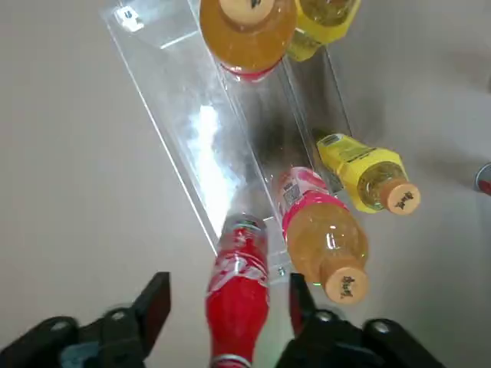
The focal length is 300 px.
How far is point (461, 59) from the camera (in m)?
0.423
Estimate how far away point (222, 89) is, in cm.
29.6
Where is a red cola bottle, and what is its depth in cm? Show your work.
Location: (238, 295)
Edge pixels: (207, 291), (268, 291)
Size in the image = 268 - 207 = 61 px
Real size ≈ 4.5 cm
Distance = focal length * real size / size in the image = 300 * 4.5 / 61 = 22.1 cm
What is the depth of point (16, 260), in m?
0.528
